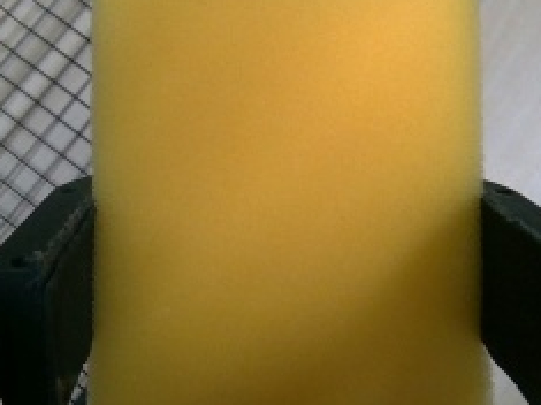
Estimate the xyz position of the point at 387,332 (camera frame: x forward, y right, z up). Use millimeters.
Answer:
(85, 19, -21)

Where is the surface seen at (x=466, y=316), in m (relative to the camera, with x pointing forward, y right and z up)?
(0.088, 0.033, -0.019)

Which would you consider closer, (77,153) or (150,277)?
(150,277)

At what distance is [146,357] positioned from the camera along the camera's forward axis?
8.3cm

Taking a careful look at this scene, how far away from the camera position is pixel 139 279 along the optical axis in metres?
0.083

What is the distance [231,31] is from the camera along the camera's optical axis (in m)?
0.080

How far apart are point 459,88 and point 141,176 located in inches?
2.16

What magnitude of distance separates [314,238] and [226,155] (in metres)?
0.020

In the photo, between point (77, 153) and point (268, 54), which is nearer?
point (268, 54)

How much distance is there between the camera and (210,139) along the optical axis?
8.1 cm

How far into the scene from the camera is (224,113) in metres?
0.081

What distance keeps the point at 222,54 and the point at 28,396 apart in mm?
58

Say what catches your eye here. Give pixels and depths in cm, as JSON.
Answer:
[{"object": "sponge", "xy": [284, 196], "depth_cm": 8.2}]

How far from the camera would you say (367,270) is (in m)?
0.084

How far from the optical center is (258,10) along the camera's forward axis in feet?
0.262

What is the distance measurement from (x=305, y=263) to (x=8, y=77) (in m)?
0.207

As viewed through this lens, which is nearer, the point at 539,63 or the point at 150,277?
the point at 150,277

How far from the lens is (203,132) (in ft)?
0.265
